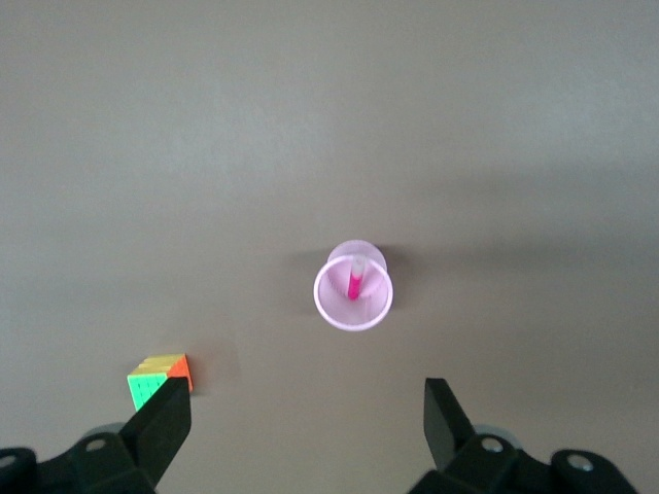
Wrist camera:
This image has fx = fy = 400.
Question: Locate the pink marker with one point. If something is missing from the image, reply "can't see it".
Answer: (x=354, y=280)

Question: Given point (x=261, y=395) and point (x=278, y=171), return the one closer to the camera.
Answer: Point (x=278, y=171)

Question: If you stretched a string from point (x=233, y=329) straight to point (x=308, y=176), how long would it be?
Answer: 9.8 inches

